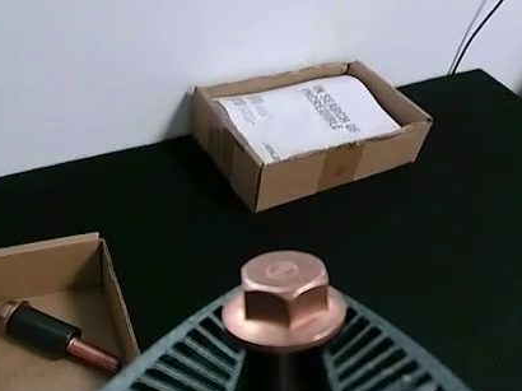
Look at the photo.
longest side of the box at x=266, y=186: 19.3 cm
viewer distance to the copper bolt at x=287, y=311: 10.1 cm
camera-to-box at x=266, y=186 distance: 42.7 cm
